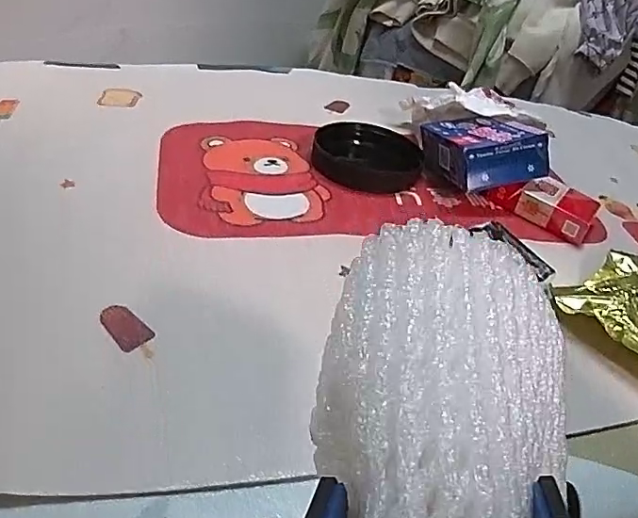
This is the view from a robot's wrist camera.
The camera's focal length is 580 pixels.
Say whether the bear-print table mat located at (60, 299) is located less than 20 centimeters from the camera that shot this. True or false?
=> False
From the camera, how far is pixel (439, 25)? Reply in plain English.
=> The estimated depth of pixel (439, 25) from the camera is 98.5 centimeters.
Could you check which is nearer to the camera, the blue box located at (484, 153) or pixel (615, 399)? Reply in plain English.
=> In the comparison between the blue box located at (484, 153) and pixel (615, 399), the closer to the camera is pixel (615, 399).
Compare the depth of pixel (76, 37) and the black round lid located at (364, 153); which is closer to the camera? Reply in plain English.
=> Of pixel (76, 37) and the black round lid located at (364, 153), the shallower in depth is the black round lid located at (364, 153).
